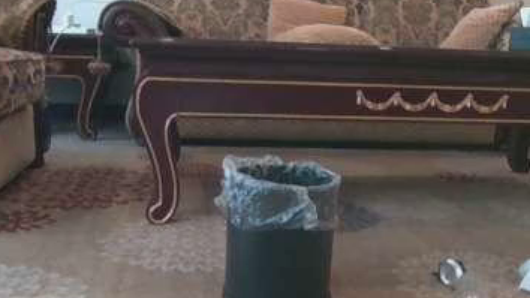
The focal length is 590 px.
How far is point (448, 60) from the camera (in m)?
1.59
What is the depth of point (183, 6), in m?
3.27
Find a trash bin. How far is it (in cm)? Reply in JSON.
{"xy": [280, 205], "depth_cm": 107.8}
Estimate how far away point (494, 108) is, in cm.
172.9
